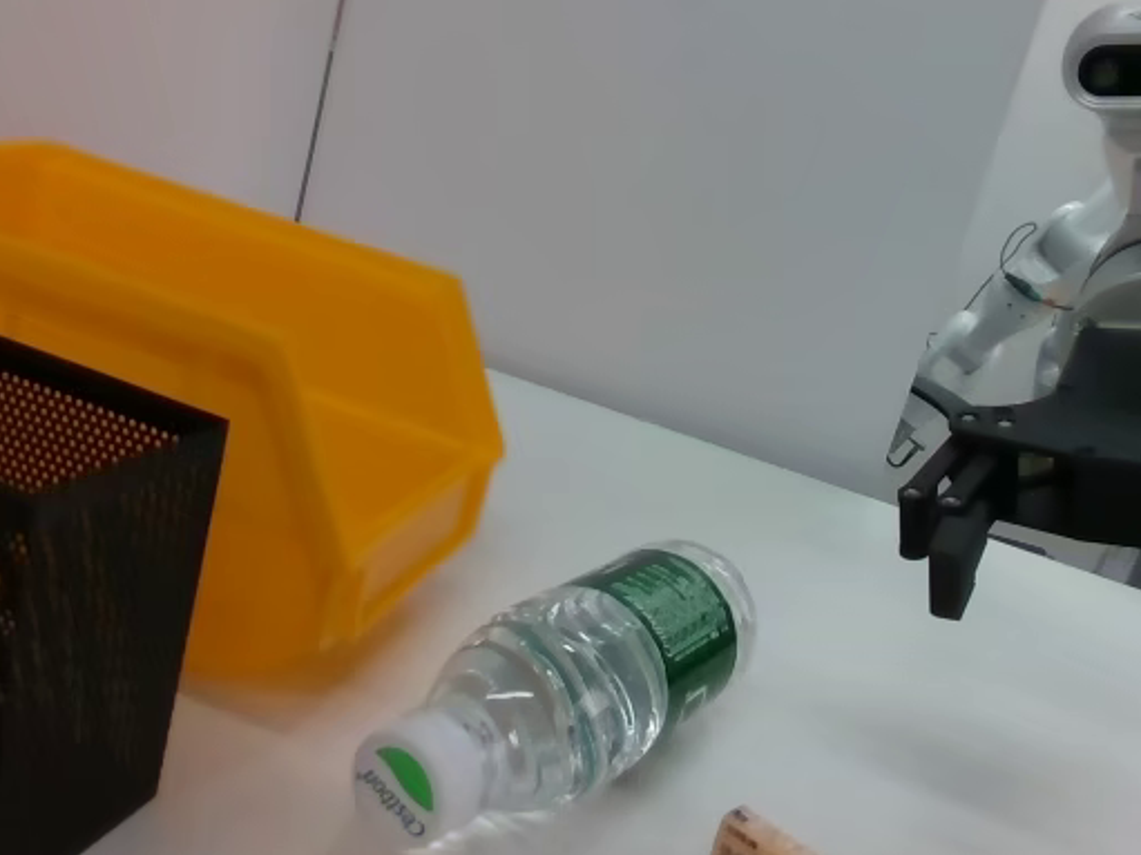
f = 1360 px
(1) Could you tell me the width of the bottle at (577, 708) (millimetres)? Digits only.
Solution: 61
